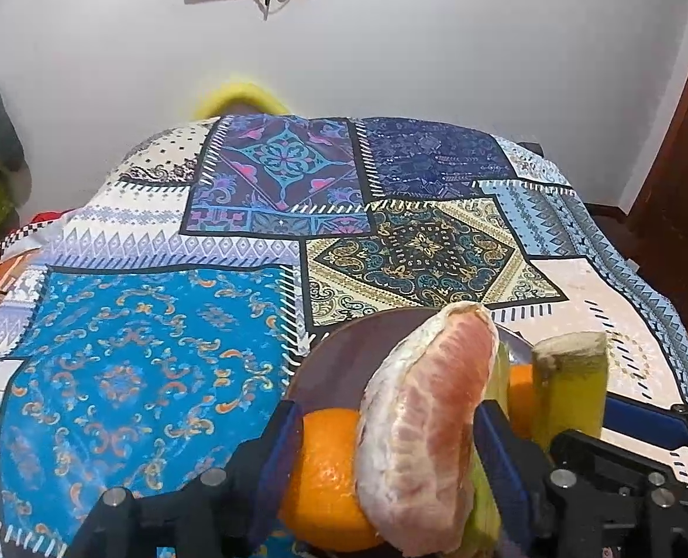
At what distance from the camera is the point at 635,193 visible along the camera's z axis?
1.565 m

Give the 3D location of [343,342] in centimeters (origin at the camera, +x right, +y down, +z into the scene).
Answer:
(-0.1, 4.1, 23.0)

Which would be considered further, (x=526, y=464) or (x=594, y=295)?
(x=594, y=295)

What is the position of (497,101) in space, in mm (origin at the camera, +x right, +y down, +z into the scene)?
(579, -723, 1211)

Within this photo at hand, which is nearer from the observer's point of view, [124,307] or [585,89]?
[124,307]

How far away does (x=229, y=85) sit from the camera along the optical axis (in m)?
1.016

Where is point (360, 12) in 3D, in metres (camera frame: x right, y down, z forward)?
(0.018, -0.864, 0.925)

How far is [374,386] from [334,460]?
0.109ft

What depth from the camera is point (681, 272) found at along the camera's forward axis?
126.6 centimetres

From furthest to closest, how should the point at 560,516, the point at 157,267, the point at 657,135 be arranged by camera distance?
1. the point at 657,135
2. the point at 157,267
3. the point at 560,516

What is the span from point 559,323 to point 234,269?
0.293m

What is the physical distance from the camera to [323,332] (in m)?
0.268

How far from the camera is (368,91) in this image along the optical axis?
44.50 inches

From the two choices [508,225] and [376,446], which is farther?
[508,225]

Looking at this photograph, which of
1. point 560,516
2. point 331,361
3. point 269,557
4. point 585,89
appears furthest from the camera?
point 585,89

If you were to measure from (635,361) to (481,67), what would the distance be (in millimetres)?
1251

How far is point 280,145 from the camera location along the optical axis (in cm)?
45.1

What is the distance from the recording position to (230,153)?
40.8 centimetres

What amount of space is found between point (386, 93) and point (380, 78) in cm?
6.5

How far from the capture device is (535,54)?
1.066 m

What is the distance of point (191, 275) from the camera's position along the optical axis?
0.980 ft

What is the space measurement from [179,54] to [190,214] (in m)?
0.936

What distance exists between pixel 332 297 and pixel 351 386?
102 millimetres
